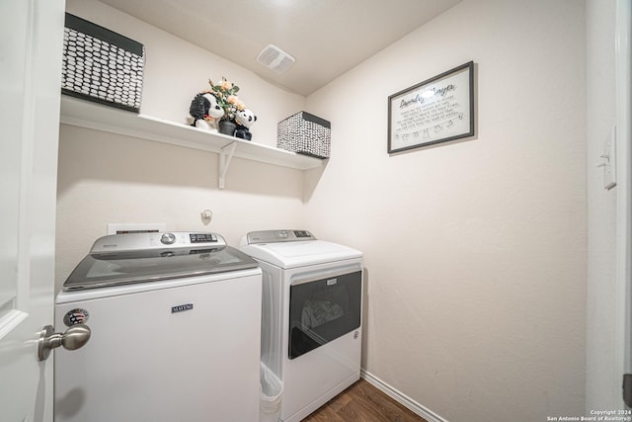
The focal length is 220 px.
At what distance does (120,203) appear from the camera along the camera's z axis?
1.38m

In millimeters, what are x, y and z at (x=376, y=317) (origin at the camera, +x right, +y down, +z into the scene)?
(456, 800, 1641)

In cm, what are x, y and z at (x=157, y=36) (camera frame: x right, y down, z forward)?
(-109, -120, 150)

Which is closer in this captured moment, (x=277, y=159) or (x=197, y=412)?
(x=197, y=412)

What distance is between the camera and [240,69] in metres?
1.87

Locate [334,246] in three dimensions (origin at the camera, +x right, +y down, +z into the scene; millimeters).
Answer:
(143, 278, 1709)

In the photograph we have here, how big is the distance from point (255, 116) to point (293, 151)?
44 cm

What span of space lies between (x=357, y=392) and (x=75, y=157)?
2.34m

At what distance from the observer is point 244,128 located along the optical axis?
1.70 meters

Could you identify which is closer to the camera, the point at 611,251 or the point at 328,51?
the point at 611,251

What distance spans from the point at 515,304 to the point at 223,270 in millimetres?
1444

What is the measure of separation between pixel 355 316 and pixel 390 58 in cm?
191

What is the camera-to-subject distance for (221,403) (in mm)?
1051

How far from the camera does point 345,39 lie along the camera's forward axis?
1.57 m

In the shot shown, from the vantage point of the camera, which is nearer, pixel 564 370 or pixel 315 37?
pixel 564 370

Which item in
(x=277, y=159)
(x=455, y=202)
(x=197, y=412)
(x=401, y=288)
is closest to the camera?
(x=197, y=412)

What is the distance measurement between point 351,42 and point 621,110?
5.16 ft

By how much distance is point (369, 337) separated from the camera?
1.68 m

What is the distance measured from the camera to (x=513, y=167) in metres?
1.09

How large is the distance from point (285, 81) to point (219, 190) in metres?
1.21

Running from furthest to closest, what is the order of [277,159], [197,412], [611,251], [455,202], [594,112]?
[277,159]
[455,202]
[197,412]
[594,112]
[611,251]

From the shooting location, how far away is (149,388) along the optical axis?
88 centimetres

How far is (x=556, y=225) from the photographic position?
98cm
